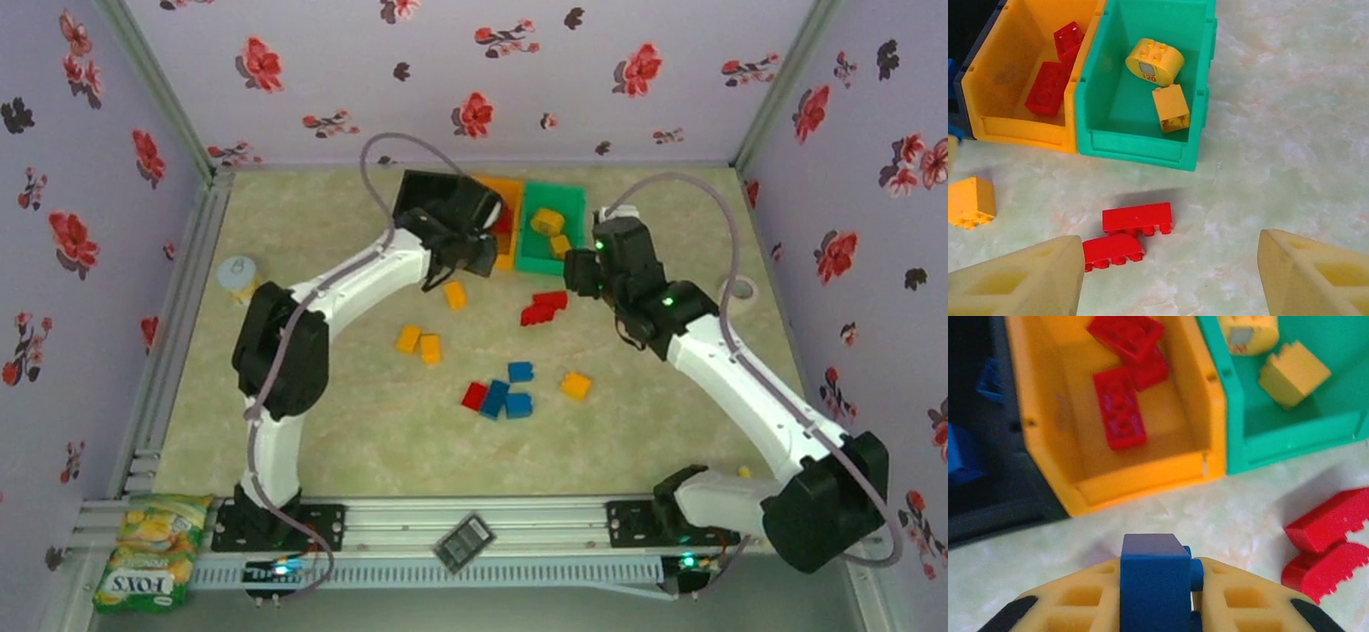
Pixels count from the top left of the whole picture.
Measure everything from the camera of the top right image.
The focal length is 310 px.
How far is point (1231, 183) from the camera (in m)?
0.318
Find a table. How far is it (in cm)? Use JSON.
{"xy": [1182, 264], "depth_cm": 28.7}
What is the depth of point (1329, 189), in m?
0.306
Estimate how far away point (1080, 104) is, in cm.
29.2
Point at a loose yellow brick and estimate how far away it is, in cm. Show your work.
Position in the image: (970, 203)
Edges: (969, 178), (971, 229)
Size in the image = √((971 - 969)² + (229 - 178)²) = 51 px
Real size ≈ 5.3 cm
Distance from the camera = focal length × real size / size in the image = 310 × 5.3 / 51 = 32.2 cm
